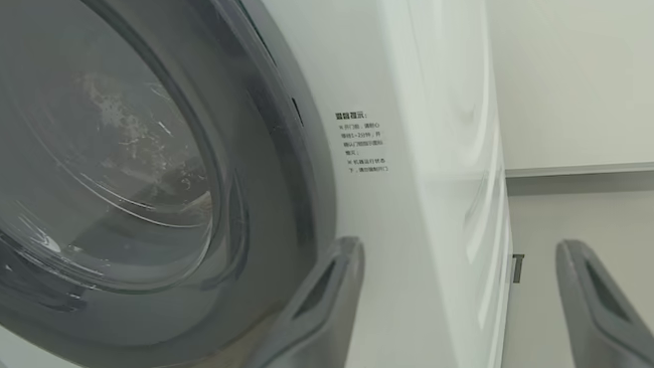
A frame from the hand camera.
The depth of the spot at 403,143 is 12.4 inches.
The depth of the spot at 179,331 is 16.1 inches.
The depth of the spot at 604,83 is 31.0 inches.
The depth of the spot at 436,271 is 14.2 inches.
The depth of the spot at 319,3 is 11.4 inches.
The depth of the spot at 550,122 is 33.6 inches.
